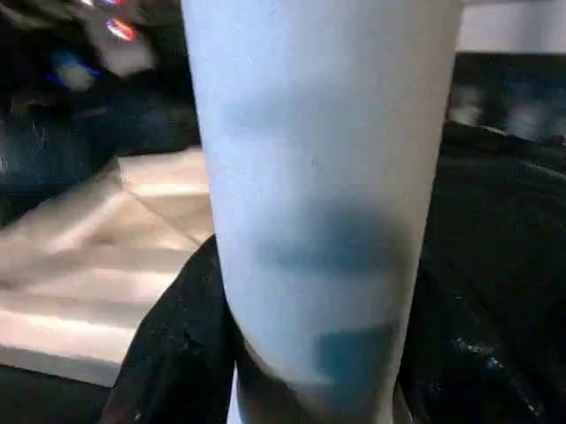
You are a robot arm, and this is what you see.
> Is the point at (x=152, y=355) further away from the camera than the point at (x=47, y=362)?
no
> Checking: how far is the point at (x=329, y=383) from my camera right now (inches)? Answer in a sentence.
I'd say 2.9 inches.
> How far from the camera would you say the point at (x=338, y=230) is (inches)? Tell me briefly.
Around 2.4 inches.
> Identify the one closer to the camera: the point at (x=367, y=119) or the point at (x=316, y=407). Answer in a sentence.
The point at (x=367, y=119) is the nearer one.
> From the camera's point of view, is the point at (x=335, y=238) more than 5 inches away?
no
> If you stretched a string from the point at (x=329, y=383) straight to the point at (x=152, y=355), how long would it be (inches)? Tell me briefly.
Roughly 1.4 inches.
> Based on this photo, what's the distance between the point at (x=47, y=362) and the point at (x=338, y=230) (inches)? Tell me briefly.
Best guess: 10.1 inches.
